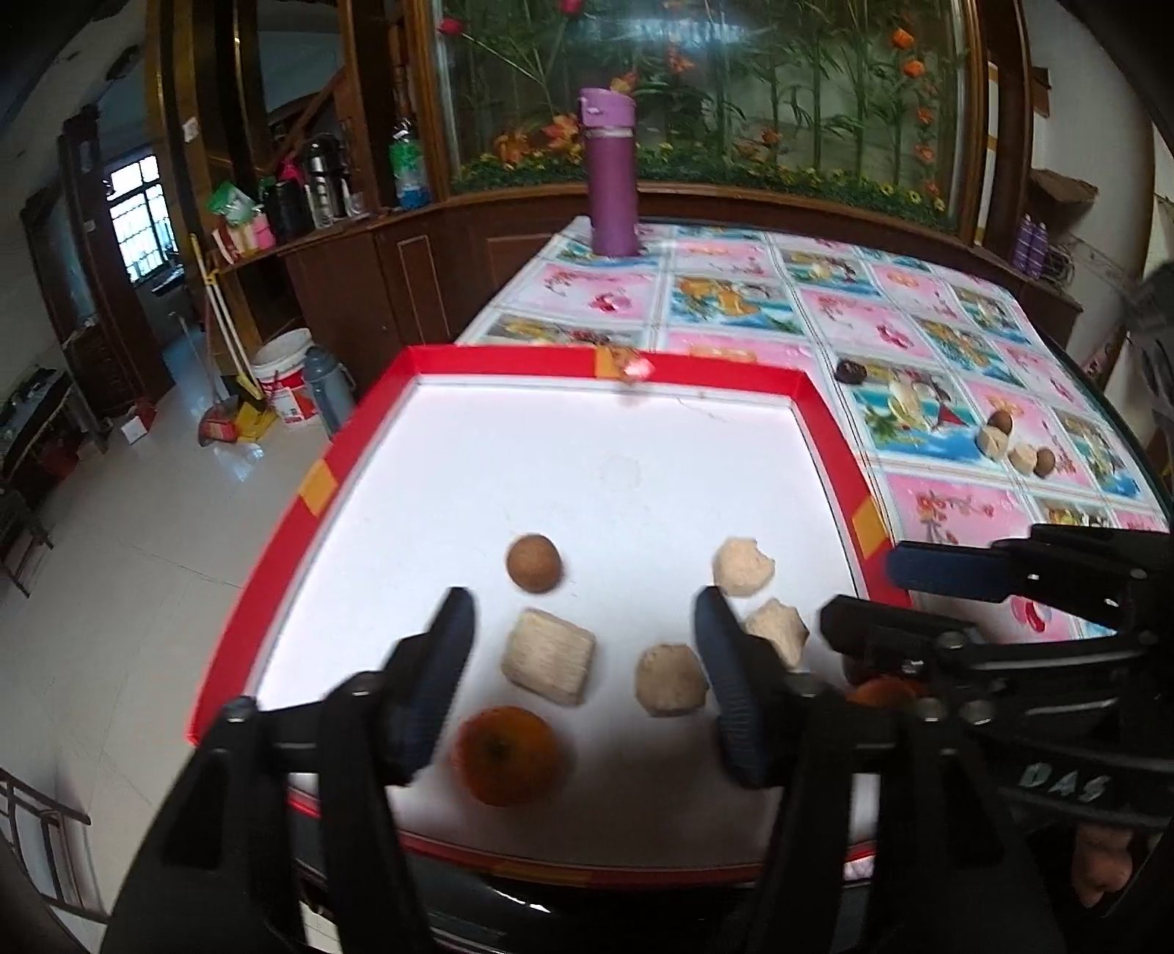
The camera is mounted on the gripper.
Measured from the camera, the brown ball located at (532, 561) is 16.2cm away.
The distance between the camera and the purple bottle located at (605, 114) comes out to 38.4cm.
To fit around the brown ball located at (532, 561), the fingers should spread 2.0cm.
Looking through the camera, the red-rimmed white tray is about 24.0cm away.
